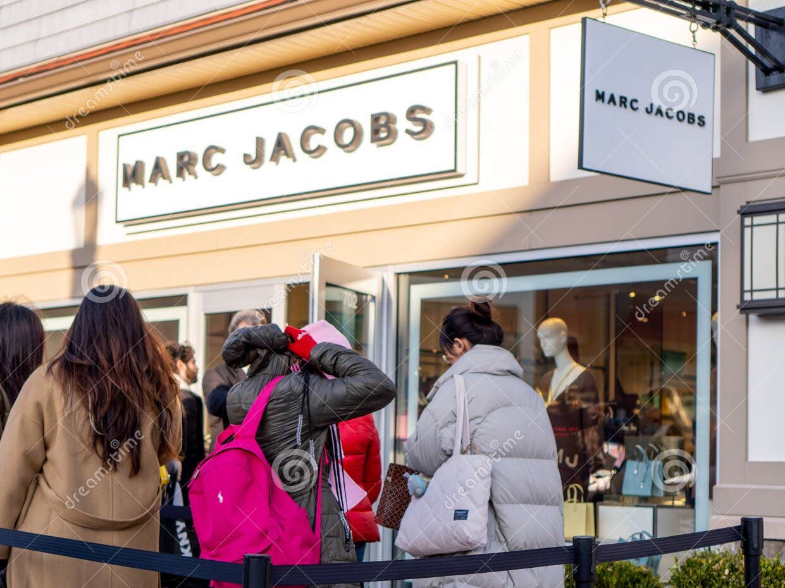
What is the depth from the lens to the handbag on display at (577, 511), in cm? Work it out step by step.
Opposite edges: (577, 483), (579, 536)
True span across the view ≈ 35.6 cm
Span in pixels = √((579 − 577)² + (536 − 483)²) = 53 px
Focal length ≈ 1090 px
Depth = focal length × true span ÷ span in pixels = 1090 × 35.6 ÷ 53 = 732.2 cm
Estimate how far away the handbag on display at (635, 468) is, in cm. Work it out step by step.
Opposite edges: (639, 446), (636, 497)
True span across the view ≈ 33.6 cm
Span in pixels = √((639 − 636)² + (497 − 446)²) = 51 px
Depth = focal length × true span ÷ span in pixels = 1090 × 33.6 ÷ 51 = 718.1 cm
